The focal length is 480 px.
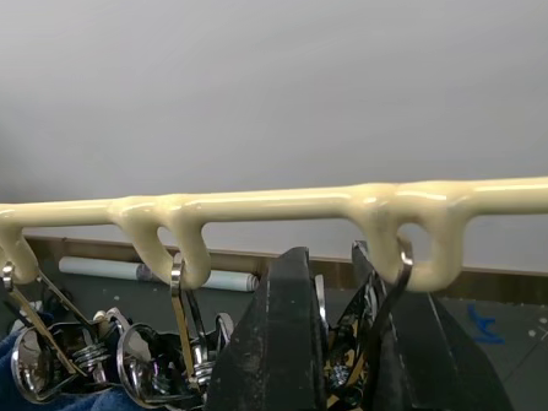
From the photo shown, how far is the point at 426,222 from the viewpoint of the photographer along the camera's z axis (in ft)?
0.217

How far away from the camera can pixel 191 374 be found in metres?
0.093

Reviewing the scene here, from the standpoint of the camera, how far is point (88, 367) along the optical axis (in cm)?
11.5

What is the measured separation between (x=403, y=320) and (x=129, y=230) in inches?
1.95

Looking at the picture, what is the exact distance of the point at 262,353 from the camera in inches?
2.61

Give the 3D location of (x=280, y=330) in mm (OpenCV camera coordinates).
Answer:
(1, 18, 69)

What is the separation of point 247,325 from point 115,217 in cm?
3.2

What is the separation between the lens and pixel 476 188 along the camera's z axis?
0.210ft

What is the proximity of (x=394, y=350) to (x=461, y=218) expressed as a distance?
0.068ft

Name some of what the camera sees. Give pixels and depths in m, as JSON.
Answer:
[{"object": "end clip", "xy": [383, 311], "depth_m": 0.071}]

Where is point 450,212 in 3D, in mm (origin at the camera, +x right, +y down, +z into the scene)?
(24, 1, 64)

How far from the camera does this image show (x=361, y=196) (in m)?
0.070

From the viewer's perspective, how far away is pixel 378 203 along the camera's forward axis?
68mm

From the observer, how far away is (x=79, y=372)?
114mm

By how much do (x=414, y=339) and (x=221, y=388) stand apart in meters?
0.028
